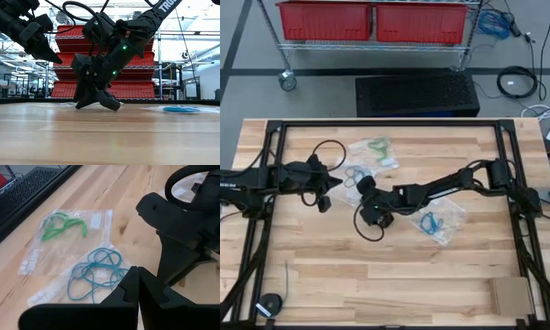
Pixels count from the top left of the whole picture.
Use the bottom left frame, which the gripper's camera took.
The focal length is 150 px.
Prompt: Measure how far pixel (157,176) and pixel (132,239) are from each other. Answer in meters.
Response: 0.248 m

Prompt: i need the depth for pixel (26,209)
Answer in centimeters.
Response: 36.1 cm

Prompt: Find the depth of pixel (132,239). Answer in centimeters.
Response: 29.1 cm

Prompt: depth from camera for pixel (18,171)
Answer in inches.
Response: 43.8 in

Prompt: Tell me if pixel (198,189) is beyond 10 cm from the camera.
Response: yes

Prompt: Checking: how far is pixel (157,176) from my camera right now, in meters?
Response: 0.420 m

